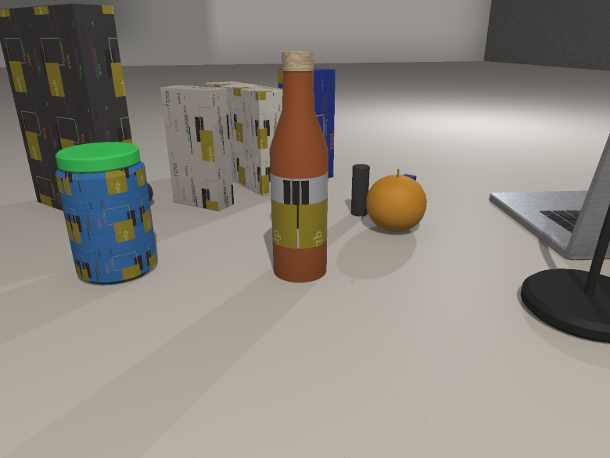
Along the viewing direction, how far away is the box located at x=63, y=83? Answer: 23.7 in
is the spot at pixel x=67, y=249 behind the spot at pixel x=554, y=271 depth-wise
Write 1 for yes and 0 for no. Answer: 1
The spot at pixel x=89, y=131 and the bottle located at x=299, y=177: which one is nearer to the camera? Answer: The bottle located at x=299, y=177
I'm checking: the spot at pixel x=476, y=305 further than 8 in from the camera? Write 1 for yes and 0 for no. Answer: 1
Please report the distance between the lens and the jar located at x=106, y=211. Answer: 18.3 in
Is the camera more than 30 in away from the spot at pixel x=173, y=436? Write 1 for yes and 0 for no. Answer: 0
